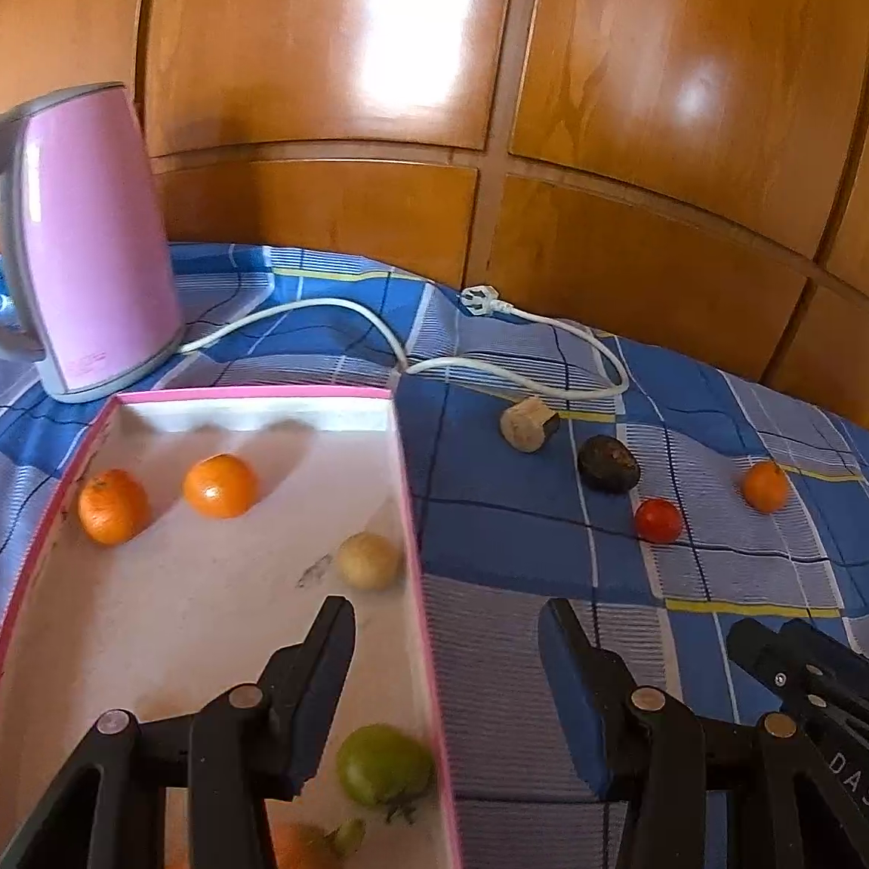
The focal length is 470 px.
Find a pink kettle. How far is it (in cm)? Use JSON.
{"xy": [85, 260], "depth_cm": 21.8}
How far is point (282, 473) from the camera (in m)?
0.252
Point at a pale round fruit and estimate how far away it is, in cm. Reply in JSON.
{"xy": [366, 560], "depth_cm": 19.8}
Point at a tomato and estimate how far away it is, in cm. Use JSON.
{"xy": [660, 523], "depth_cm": 25.5}
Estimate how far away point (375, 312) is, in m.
0.408
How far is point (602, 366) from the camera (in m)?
0.386
